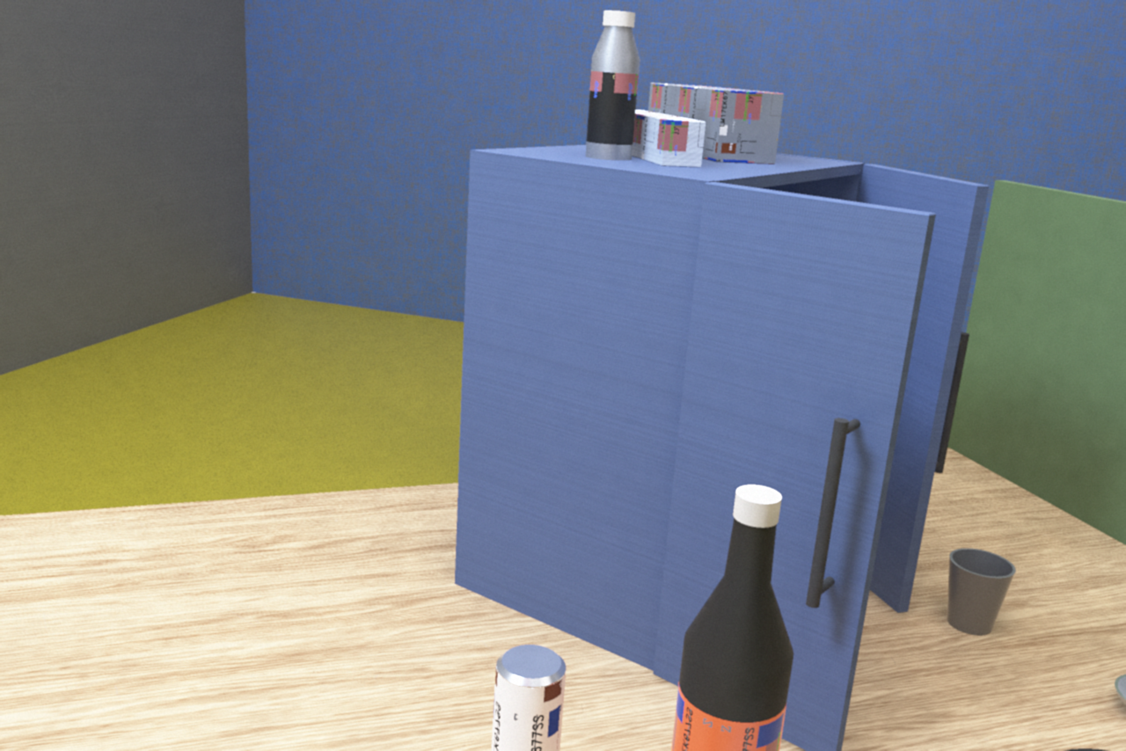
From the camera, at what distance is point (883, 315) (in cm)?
75.5

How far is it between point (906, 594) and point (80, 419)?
2798 mm

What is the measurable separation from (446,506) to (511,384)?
358 millimetres

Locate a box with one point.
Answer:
(727, 120)

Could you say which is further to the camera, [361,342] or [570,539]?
[361,342]

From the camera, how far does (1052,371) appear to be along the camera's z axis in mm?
1440

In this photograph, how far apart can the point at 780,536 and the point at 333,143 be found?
410.0 centimetres

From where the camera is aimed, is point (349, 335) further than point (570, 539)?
Yes

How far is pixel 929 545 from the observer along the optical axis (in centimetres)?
129.3

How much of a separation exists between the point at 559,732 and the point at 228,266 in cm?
430.5

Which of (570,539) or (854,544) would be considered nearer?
(854,544)

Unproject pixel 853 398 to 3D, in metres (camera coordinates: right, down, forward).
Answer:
(0.229, 0.018, 0.784)

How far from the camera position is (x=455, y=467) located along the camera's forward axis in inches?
117.09

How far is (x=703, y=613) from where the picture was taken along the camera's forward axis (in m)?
0.686

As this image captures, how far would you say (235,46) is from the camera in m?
4.493

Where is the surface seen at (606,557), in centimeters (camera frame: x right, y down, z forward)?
(4.3, 18.0, 98.6)

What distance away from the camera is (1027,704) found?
0.968 meters

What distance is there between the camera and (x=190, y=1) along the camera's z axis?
4.161 meters
